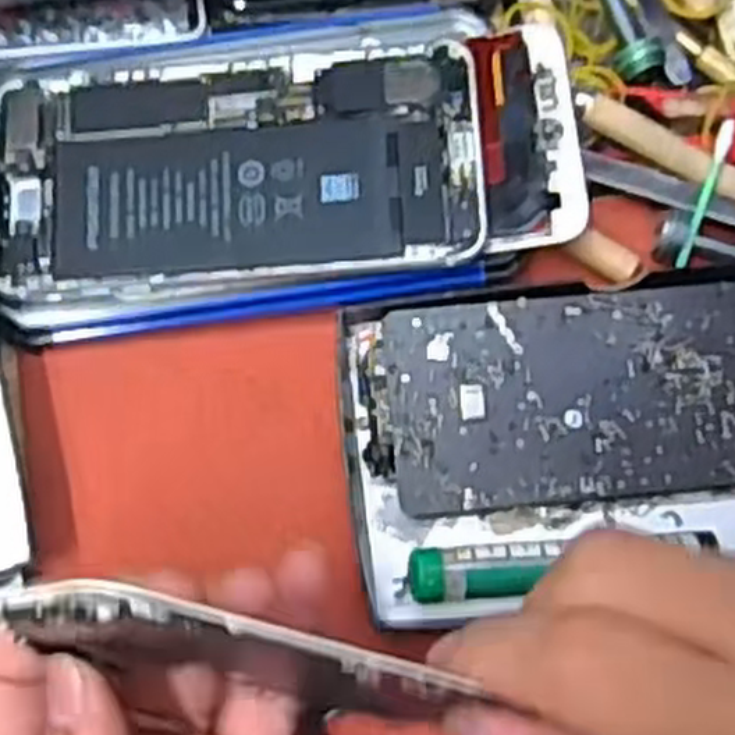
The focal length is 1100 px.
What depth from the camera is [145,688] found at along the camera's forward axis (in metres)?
0.277

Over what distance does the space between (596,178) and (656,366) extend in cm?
6.9

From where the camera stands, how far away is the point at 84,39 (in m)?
0.374

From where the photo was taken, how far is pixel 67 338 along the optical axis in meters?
0.352

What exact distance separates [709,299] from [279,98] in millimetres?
153

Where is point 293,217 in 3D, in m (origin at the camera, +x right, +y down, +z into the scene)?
(-0.024, -0.046, 0.352)

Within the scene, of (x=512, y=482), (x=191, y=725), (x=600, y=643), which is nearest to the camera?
(x=600, y=643)

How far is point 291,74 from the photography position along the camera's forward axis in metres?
0.368

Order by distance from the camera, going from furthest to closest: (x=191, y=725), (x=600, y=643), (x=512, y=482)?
(x=512, y=482) > (x=191, y=725) > (x=600, y=643)

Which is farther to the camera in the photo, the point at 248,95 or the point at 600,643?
the point at 248,95

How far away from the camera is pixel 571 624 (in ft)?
0.683

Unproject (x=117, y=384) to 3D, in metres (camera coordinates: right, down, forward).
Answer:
(-0.081, 0.006, 0.355)

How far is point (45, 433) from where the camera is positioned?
13.79 inches

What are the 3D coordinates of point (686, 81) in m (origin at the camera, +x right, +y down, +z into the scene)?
(0.109, -0.096, 0.390)

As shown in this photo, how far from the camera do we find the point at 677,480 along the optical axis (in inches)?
13.65

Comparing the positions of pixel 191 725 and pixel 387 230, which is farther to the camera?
pixel 387 230

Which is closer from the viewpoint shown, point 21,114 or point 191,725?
point 191,725

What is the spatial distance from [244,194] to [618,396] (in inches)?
5.31

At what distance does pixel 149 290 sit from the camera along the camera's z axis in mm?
352

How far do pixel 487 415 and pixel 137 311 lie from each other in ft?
0.381

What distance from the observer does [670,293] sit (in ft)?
1.183

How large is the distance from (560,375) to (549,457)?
2.7 cm

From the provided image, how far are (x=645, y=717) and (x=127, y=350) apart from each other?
8.51 inches
